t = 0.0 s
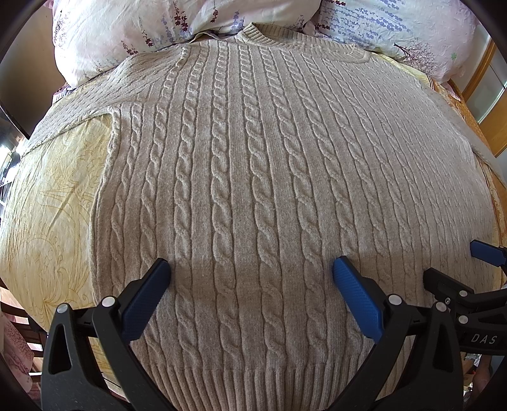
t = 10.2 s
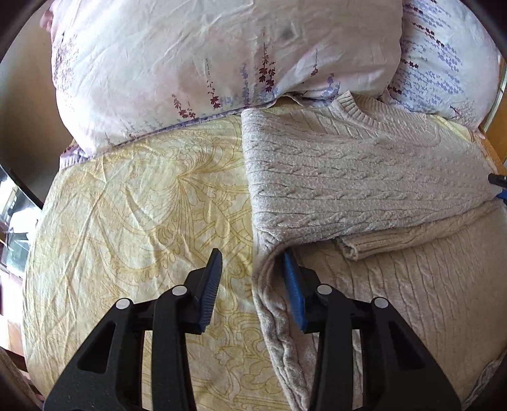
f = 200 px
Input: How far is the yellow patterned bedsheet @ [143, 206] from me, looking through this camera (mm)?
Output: 165 mm
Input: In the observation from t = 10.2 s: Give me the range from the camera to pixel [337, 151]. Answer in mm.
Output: 166 mm
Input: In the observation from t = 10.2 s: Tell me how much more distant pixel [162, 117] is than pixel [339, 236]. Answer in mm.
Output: 66 mm
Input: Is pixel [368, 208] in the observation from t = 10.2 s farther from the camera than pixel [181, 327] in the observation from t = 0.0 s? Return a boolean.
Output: true
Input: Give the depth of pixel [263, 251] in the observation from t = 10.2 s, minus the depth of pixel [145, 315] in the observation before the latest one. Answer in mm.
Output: 45 mm
